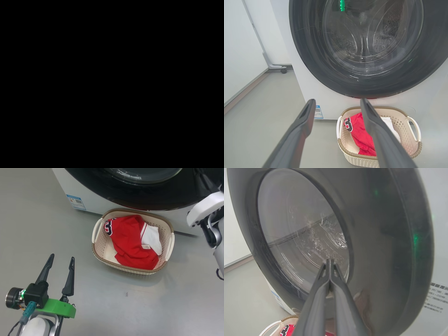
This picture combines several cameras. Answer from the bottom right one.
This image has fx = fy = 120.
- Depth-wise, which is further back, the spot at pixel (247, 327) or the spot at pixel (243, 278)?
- The spot at pixel (243, 278).
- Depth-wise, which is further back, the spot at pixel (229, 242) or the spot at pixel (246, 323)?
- The spot at pixel (229, 242).
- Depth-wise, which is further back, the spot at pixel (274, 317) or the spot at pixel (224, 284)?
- The spot at pixel (224, 284).
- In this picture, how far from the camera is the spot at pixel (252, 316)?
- Roughly 0.524 m.
